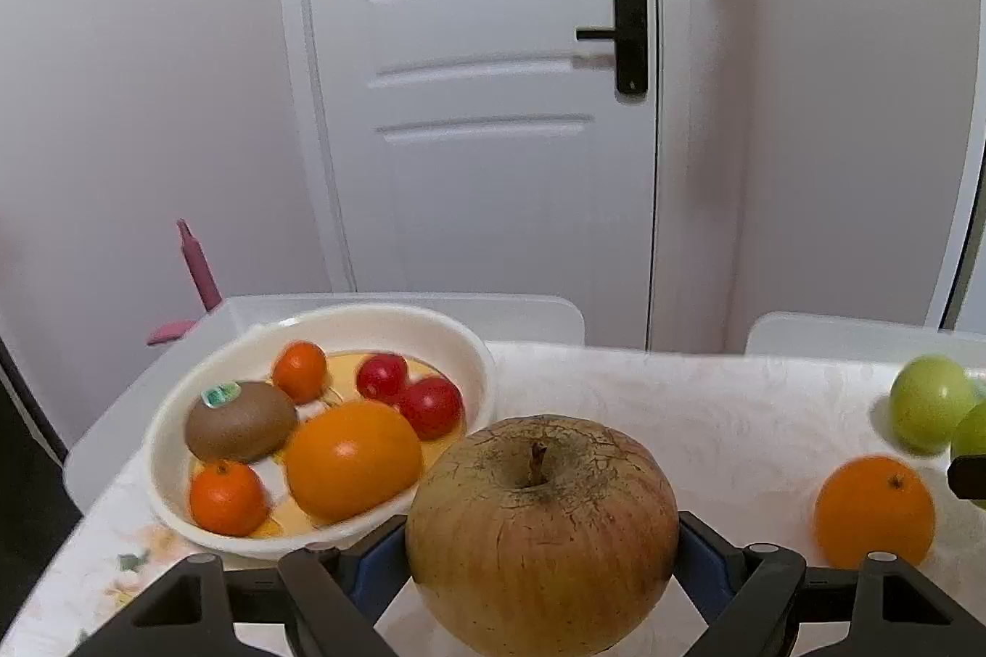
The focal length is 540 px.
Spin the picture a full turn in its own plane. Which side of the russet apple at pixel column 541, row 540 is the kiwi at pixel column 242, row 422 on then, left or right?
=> Left
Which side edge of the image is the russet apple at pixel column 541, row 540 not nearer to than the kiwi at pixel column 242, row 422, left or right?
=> Left
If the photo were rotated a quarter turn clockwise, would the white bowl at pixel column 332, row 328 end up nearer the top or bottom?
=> Top
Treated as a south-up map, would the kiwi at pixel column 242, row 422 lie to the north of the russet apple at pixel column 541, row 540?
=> No
